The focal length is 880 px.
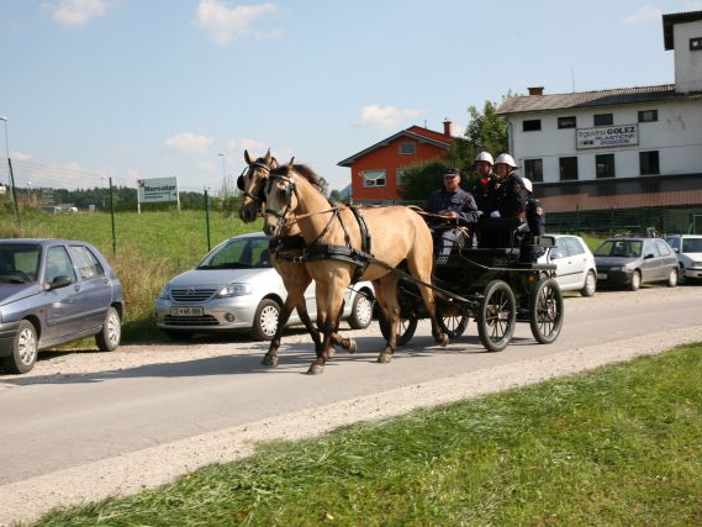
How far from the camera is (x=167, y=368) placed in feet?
36.8

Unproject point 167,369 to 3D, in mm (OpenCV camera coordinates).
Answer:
(-2322, 1340, 11093)

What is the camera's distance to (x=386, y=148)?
73.9m

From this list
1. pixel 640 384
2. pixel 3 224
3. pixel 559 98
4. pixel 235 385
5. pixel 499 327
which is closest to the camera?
pixel 640 384

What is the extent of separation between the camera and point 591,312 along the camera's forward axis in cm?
1806

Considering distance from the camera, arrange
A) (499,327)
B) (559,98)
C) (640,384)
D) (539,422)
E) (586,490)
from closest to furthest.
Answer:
(586,490)
(539,422)
(640,384)
(499,327)
(559,98)

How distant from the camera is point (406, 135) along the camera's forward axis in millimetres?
73142

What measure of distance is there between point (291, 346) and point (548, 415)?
6.98 metres

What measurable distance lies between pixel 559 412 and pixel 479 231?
559cm

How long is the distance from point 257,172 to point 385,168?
6487cm

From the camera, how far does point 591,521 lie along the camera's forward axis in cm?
473

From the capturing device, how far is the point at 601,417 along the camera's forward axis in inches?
259

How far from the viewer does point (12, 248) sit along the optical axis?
12343mm

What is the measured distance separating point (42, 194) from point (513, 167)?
47.0 ft

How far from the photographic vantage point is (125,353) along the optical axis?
13.5m

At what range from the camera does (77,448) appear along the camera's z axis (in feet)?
22.0

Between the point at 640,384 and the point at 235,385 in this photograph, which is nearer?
the point at 640,384

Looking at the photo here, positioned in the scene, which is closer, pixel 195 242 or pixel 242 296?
pixel 242 296

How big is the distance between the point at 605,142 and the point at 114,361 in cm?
5163

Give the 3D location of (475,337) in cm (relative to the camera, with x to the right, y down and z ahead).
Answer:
(195, 116, 1379)

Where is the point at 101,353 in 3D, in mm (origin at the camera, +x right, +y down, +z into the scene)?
(-3855, 1393, 13580)

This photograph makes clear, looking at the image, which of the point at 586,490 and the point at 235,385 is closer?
the point at 586,490

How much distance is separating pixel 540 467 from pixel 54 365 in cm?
854
